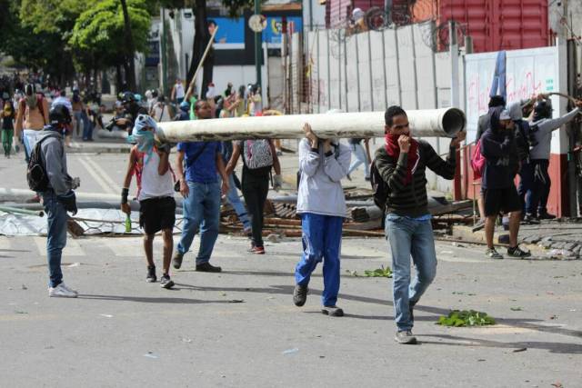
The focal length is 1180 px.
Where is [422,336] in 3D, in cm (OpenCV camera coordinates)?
(98, 107, 884)

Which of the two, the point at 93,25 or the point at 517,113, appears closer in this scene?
the point at 517,113

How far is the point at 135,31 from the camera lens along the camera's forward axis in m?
60.3

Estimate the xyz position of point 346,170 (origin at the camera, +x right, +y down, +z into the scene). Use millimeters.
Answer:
(464, -196, 9805)

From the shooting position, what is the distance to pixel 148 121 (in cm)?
1134

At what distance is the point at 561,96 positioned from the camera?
16062 mm

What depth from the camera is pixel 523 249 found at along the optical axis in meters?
14.3

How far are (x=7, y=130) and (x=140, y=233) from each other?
14.3m

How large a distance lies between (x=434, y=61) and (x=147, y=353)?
538 inches

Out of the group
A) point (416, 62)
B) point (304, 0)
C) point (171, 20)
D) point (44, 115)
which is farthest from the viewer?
point (171, 20)

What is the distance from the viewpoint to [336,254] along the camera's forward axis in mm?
9758

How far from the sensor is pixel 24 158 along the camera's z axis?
2922 cm

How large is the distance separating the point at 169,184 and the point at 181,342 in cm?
312

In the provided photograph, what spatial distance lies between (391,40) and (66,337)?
1542 centimetres

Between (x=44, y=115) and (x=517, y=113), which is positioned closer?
(x=517, y=113)

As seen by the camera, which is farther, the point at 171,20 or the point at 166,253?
the point at 171,20

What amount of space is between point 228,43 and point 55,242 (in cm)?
5946

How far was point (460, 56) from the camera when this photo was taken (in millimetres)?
19562

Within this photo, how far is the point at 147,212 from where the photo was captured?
37.3ft

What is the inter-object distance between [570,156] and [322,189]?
745 cm

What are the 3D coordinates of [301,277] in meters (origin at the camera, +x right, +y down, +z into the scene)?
(0.09, 0.70, 9.91)

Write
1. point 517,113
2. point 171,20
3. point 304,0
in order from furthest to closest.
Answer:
point 171,20, point 304,0, point 517,113

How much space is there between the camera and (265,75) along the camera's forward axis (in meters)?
67.6
